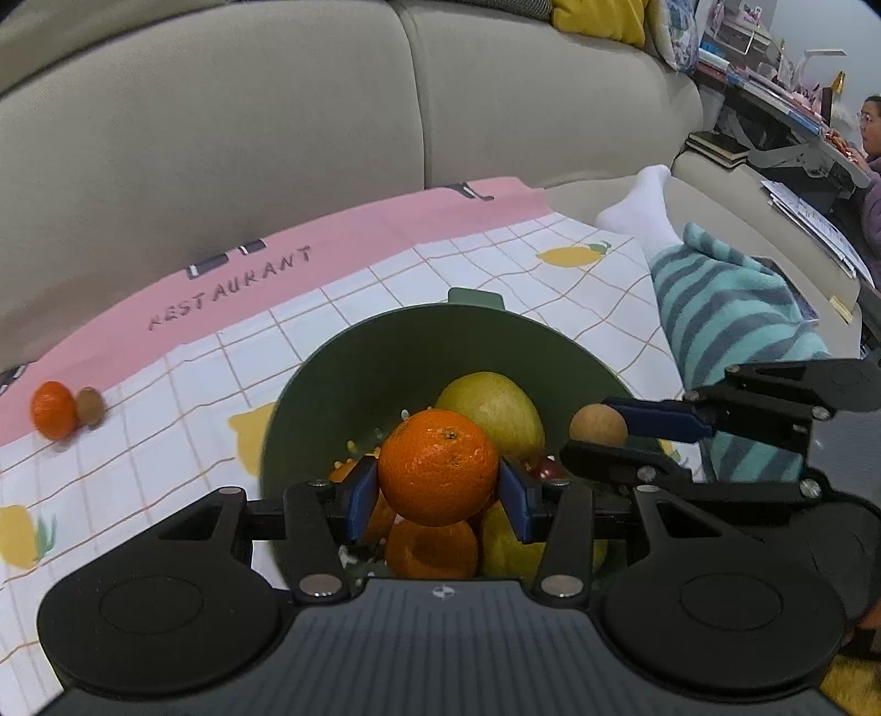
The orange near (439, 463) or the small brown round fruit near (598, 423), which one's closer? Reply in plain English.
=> The orange is nearer.
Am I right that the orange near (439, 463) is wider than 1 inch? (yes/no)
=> yes
